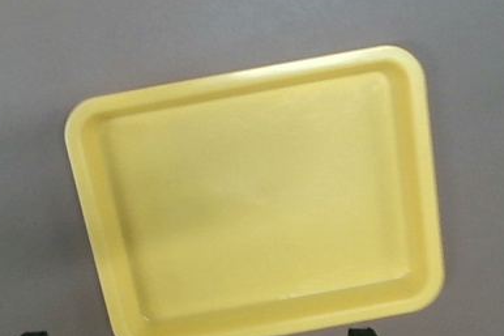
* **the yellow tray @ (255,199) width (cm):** 33.2
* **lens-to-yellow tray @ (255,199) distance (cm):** 50.5
